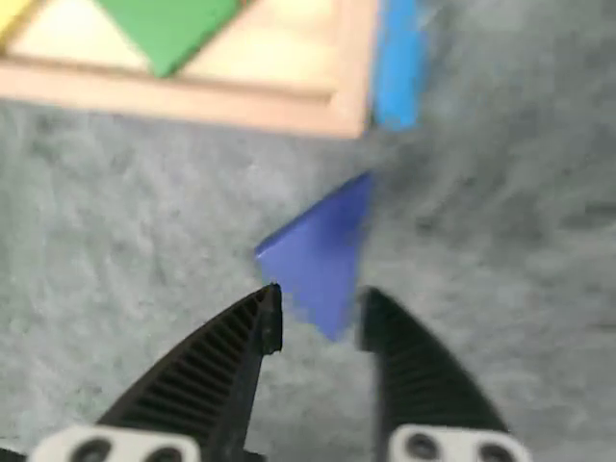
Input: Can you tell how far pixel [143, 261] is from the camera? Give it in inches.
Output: 6.2
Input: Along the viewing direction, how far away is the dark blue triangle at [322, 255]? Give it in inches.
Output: 5.9
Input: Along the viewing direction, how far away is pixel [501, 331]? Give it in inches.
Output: 6.5
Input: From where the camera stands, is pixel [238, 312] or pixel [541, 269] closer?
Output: pixel [238, 312]
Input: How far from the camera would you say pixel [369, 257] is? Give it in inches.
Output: 6.1
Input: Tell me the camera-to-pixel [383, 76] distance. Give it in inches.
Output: 4.4
